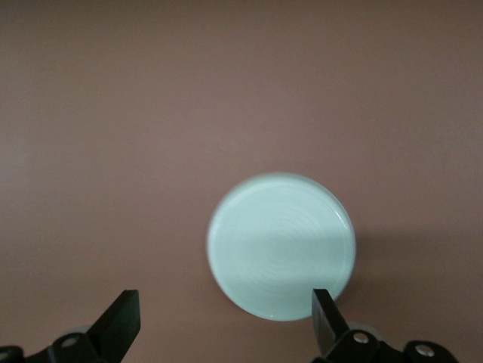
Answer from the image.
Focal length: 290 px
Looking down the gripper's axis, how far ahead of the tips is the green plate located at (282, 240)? Something like 180 millimeters.
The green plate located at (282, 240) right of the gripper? yes
